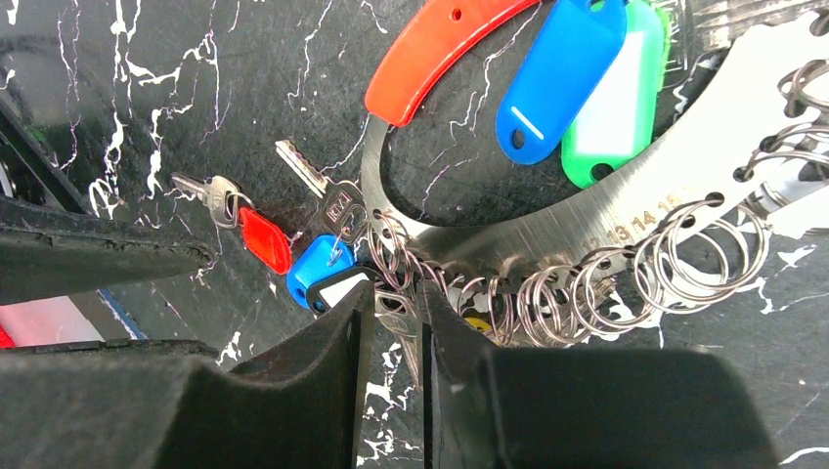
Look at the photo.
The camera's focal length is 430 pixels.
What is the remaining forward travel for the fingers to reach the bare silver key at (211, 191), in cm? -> ~7.1 cm.
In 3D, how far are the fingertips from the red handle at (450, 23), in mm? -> ~86 mm.
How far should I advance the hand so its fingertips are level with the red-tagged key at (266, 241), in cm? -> ~3.8 cm.
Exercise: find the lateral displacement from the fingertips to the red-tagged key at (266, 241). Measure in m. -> Left 0.058 m.
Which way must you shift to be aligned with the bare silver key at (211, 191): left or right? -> Left.
